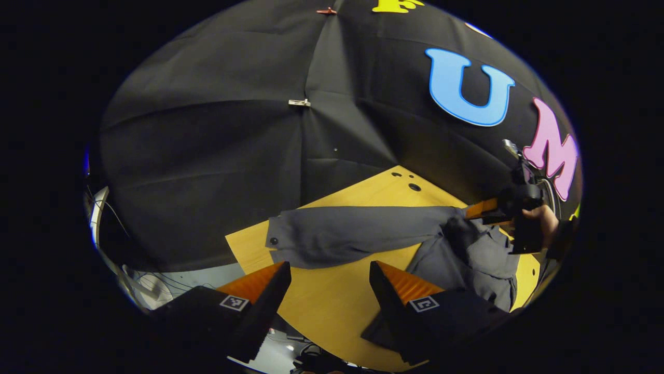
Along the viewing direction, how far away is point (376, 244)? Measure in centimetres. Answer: 31.8cm
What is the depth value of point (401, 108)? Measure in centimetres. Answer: 53.4cm
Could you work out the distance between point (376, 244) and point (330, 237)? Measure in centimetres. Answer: 9.8cm
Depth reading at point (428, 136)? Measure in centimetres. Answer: 52.5cm
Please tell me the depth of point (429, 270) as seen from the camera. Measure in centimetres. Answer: 26.4cm
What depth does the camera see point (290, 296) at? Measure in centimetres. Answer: 20.7cm
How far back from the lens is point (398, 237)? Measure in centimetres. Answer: 33.5cm
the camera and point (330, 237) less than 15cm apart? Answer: No
